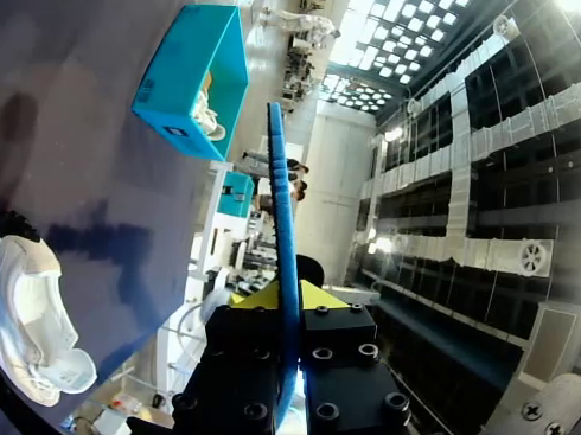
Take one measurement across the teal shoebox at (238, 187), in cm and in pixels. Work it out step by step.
Actual span ≈ 28.4 cm
Edge pixels: (232, 214), (242, 173)
Apparent span = √((242 - 232)² + (214 - 173)²) = 42 px
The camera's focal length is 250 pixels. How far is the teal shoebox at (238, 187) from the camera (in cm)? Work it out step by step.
Distance = focal length · actual span / apparent span = 250 · 28.4 / 42 = 169.0 cm
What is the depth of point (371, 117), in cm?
863.9
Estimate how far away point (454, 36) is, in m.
5.515
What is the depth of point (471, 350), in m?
3.409
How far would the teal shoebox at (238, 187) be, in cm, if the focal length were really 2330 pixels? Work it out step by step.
Distance = focal length · actual span / apparent span = 2330 · 28.4 / 42 = 1575.5 cm
